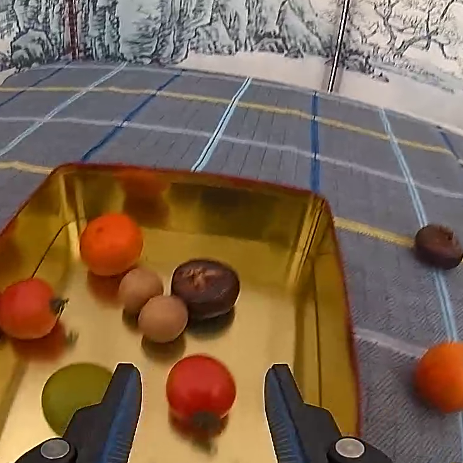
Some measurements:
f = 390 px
1. Rotate this image 180 degrees: would the green fruit at (73, 396) then appear lower than the dark brown fruit at (205, 289)?
No
2. If the arm carries something sideways from the dark brown fruit at (205, 289) to the green fruit at (73, 396), which direction does it move across the picture, right or left?
Left
3. If the dark brown fruit at (205, 289) and the green fruit at (73, 396) traded places, would the dark brown fruit at (205, 289) end up to the left or right of the green fruit at (73, 396)?
Left
